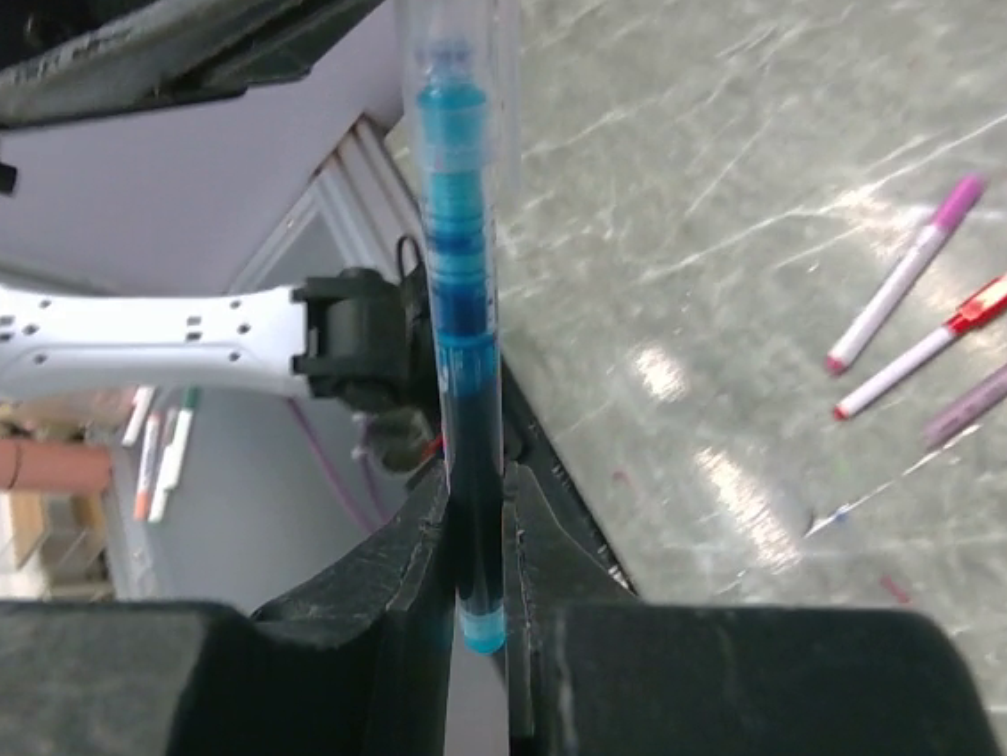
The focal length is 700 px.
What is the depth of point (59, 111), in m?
0.111
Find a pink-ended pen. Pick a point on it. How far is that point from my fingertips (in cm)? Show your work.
Where the fingertips would meet: pixel (480, 479), depth ≈ 14.9 cm
Pink-ended pen: pixel (938, 232), depth ≈ 37.3 cm
Ahead = object depth - fingertip depth = 37.3 - 14.9 = 22.4 cm
Right of the fingertips ≈ 23.8 cm
Down from the fingertips ≈ -10.5 cm
Distance = √(ahead² + right² + down²) = √(22.4² + 23.8² + (-10.5)²) = 34.3 cm
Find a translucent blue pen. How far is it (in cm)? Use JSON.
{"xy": [454, 13], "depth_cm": 8.1}
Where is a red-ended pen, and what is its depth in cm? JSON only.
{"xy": [1004, 290], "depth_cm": 35.1}
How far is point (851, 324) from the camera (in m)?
0.399
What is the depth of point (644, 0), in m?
0.519
